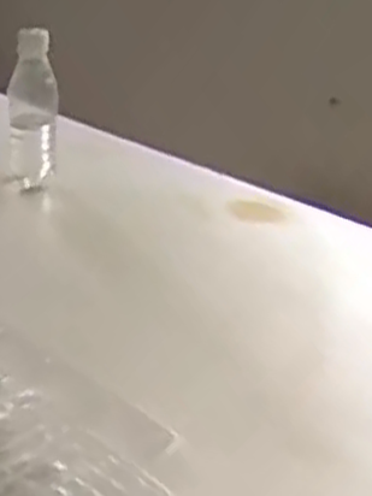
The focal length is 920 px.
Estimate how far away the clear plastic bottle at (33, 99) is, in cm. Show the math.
Endpoints: (32, 27), (32, 189)
Real size ≈ 17.8 cm
Size in the image = 189 - 27 = 162 px
Distance = focal length × real size / size in the image = 920 × 17.8 / 162 = 101.1 cm
